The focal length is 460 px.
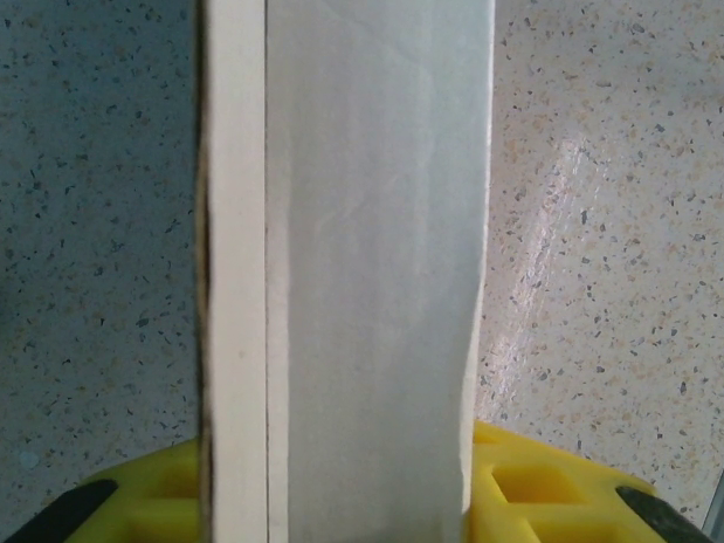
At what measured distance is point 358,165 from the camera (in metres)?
0.06

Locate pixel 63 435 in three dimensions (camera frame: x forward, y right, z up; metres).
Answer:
(0.181, -0.121, -0.067)

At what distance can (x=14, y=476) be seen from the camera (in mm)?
181

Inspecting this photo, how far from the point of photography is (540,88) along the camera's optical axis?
0.18 m

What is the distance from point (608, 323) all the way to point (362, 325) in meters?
0.17

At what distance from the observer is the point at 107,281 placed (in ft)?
0.59

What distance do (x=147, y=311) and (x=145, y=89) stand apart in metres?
0.09

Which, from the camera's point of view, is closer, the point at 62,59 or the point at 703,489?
the point at 62,59

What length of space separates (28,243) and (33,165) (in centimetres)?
3.1

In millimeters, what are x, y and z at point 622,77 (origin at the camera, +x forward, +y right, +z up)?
(187, 107, 80)

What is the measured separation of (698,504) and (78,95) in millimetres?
310

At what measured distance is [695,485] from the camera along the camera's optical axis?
198mm

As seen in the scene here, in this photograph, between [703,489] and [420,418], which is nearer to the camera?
[420,418]

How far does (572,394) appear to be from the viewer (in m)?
0.19

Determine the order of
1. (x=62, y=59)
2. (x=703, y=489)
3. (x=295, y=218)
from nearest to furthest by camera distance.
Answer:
(x=295, y=218), (x=62, y=59), (x=703, y=489)

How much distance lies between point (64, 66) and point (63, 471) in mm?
161

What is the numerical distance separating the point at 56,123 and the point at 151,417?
122 millimetres

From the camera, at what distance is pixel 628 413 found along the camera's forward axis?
195 millimetres

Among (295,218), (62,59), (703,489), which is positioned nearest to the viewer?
(295,218)

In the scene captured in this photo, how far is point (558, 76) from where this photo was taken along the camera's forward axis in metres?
0.18

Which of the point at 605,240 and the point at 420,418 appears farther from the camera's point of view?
the point at 605,240

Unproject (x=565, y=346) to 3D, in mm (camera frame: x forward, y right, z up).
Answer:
(191, 85, -32)

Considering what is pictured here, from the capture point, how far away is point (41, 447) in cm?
18.1
